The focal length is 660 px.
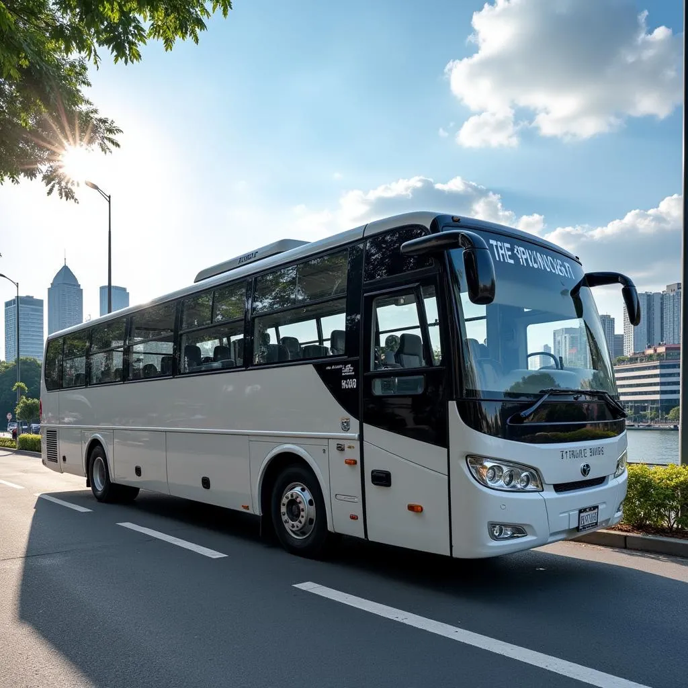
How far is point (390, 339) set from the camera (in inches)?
238

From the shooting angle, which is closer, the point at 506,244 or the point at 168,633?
the point at 168,633

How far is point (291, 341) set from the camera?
23.8 ft

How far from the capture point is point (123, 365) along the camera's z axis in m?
11.0

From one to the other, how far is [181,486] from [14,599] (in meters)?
3.64

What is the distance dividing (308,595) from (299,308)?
9.82 feet

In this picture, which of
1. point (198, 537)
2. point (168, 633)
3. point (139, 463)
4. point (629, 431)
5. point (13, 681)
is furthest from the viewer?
point (139, 463)

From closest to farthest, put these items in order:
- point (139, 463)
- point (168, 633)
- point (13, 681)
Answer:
point (13, 681)
point (168, 633)
point (139, 463)

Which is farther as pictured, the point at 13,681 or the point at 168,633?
the point at 168,633

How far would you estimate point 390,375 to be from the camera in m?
5.95

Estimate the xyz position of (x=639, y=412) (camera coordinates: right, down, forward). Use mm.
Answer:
(3524, 812, 7859)

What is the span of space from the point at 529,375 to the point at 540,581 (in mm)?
1994

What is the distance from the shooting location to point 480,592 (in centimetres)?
569

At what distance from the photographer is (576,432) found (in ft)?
18.9

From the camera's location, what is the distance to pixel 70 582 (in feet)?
20.1

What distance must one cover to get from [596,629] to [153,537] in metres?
5.59

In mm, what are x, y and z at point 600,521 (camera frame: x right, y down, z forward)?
(2304, 1593, 5918)

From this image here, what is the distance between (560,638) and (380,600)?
4.90ft

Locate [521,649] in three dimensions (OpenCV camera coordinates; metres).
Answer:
(1.17, 2.02, 4.36)

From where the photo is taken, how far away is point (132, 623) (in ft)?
16.3

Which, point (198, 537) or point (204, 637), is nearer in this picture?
point (204, 637)

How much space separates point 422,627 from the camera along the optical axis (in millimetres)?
4781

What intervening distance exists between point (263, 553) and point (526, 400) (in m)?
3.56
